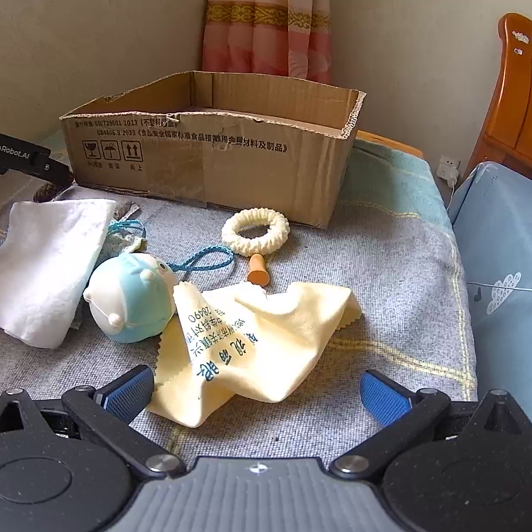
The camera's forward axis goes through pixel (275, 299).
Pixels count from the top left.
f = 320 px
Express the location of the cream scrunchie relative to the camera as a 3D vector in m, with the axes being x right, y down, z forward. (0.011, -0.039, 0.217)
